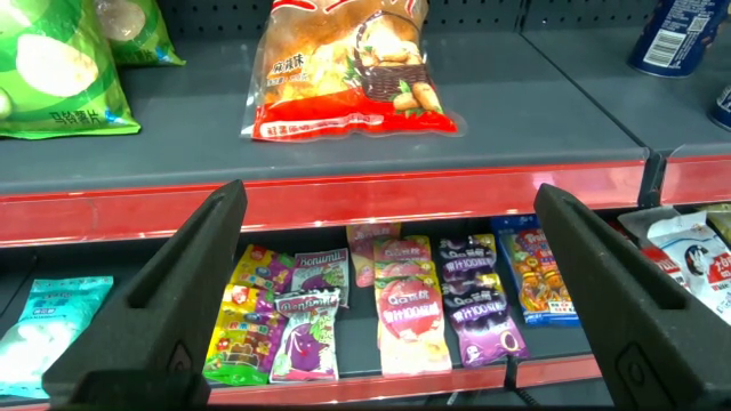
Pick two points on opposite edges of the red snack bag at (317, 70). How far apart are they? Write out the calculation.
True size ≈ 15.2 cm
Edges: (254, 70), (426, 70)
Size in pixels = 426 - 254 = 172 px
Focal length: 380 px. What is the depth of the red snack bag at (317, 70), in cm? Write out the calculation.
Distance from the camera = focal length * true size / size in pixels = 380 * 15.2 / 172 = 33.6 cm
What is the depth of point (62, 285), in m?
0.737
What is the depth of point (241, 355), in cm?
59.7
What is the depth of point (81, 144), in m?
0.327
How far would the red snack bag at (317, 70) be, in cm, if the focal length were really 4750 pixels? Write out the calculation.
Distance from the camera = focal length * true size / size in pixels = 4750 * 15.2 / 172 = 419.8 cm
